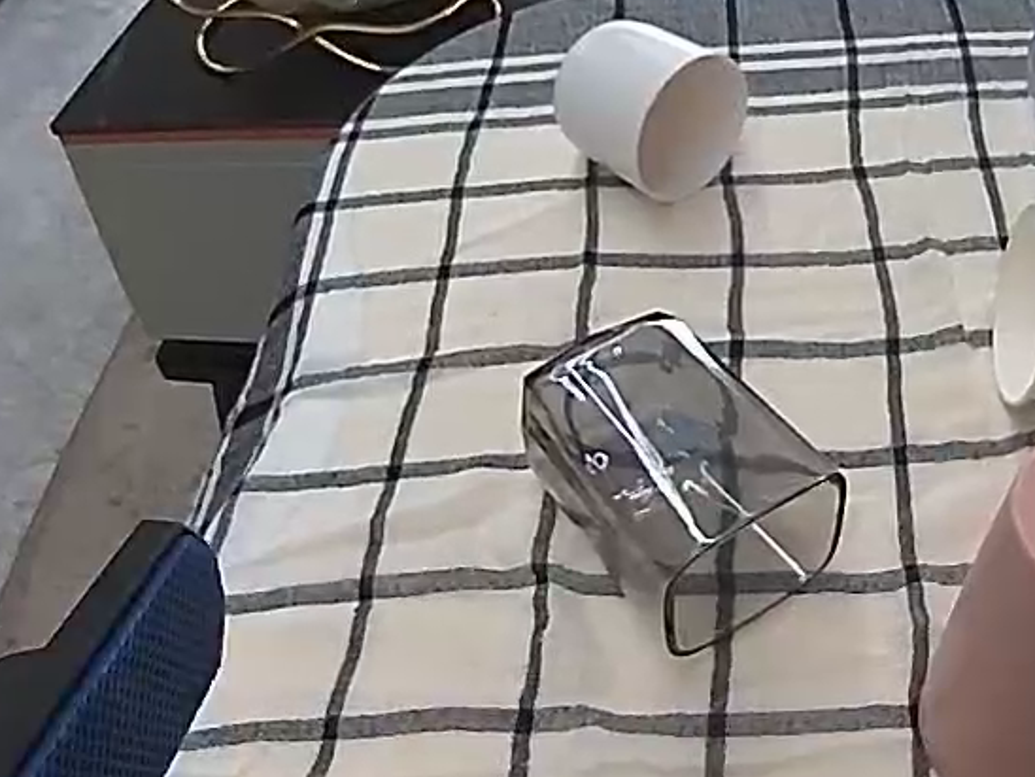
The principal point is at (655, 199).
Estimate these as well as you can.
so where's the white cup relative to the camera? x, y, z please, in millimetres, axes x forward, y left, z up. -> (474, -3, 45)
